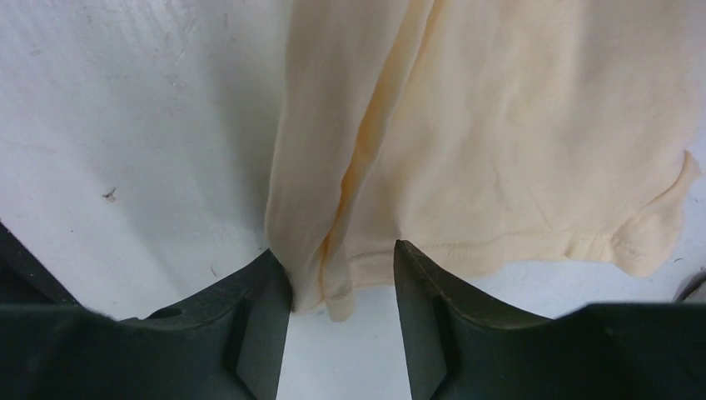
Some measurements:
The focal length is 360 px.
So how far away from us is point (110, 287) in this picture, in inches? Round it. 6 in
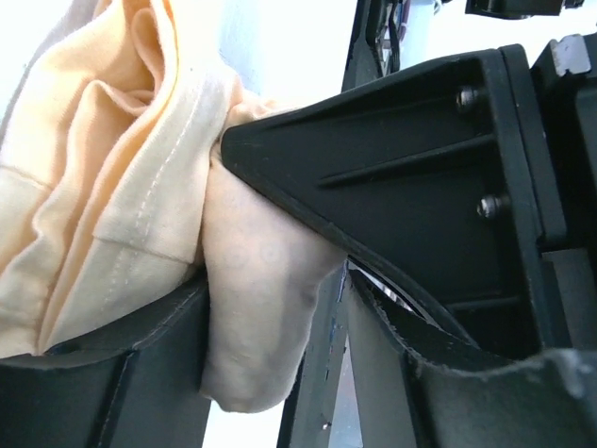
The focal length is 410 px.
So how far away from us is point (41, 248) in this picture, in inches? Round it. 3 in
